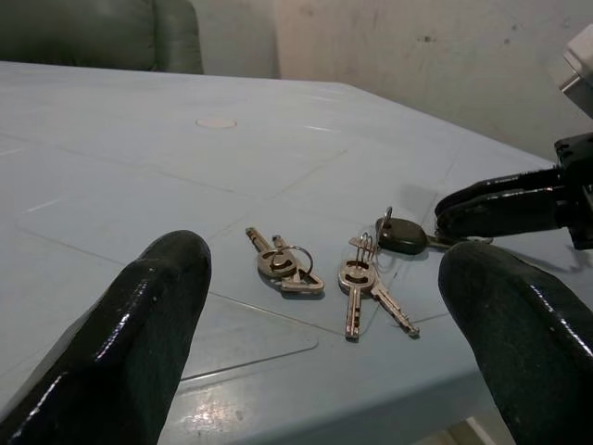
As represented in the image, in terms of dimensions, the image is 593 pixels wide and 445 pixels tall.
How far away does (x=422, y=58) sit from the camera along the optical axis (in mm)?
901

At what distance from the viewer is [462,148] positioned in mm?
496

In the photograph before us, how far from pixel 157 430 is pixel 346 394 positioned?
0.303 ft

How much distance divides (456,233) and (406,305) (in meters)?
0.087

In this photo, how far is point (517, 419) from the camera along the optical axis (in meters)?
0.072

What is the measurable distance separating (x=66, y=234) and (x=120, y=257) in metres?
0.044

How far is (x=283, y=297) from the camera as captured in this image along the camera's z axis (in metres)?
0.197

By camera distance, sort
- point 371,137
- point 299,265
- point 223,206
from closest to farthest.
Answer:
point 299,265
point 223,206
point 371,137

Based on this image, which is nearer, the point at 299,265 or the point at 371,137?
the point at 299,265

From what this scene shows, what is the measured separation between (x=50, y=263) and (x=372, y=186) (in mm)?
252

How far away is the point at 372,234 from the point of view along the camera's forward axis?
0.264m

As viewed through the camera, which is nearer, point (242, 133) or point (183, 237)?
point (183, 237)

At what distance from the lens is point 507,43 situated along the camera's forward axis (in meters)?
0.756

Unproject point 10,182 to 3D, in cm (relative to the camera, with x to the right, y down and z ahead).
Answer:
(-21.5, -2.7, 27.0)

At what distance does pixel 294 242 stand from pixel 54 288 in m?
0.134

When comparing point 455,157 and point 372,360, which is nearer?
point 372,360

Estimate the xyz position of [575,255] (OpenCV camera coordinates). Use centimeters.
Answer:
(19.0, 2.6, 25.9)

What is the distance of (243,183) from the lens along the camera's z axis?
12.50 inches

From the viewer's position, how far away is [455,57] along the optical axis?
2.747 ft

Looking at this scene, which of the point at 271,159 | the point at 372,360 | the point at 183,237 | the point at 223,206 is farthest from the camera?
the point at 271,159

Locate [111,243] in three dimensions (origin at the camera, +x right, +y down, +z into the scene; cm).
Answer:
(-11.3, 1.4, 21.8)

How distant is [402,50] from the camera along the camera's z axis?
94.9 centimetres

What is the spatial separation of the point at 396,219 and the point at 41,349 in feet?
0.713
